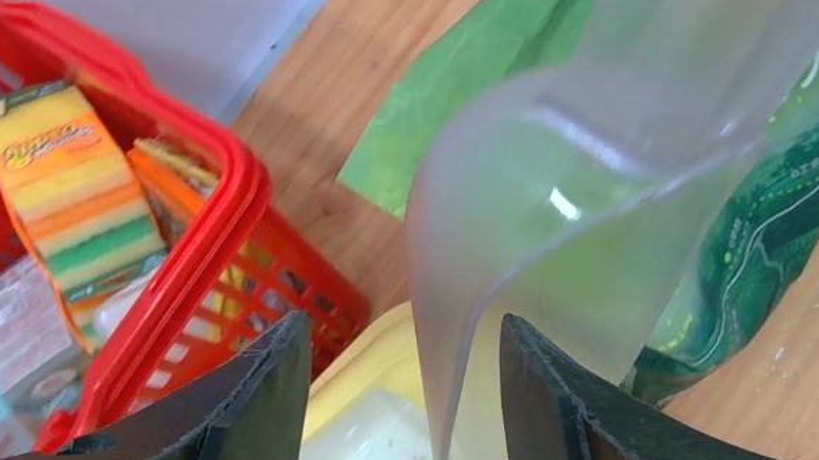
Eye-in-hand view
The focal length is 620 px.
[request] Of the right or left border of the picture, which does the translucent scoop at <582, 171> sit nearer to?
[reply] Right.
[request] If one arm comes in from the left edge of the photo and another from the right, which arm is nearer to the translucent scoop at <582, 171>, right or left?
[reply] Right.
